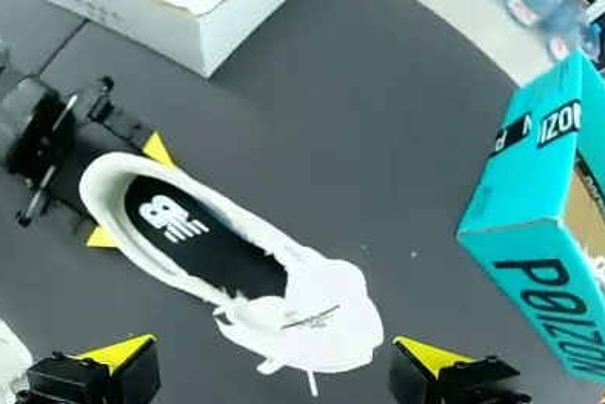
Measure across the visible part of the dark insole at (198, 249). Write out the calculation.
Actual size ≈ 5.2 cm
Edges: (185, 268), (220, 221)
Size in pixels = √((220 - 185)² + (268 - 221)²) = 59 px
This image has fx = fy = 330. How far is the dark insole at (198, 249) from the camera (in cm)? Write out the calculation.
Depth = focal length × actual size / size in pixels = 330 × 5.2 / 59 = 29.1 cm
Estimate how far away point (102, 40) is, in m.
0.326
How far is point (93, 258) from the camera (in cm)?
30.1
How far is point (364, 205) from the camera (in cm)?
33.6
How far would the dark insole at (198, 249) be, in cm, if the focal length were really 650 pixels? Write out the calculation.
Depth = focal length × actual size / size in pixels = 650 × 5.2 / 59 = 57.3 cm
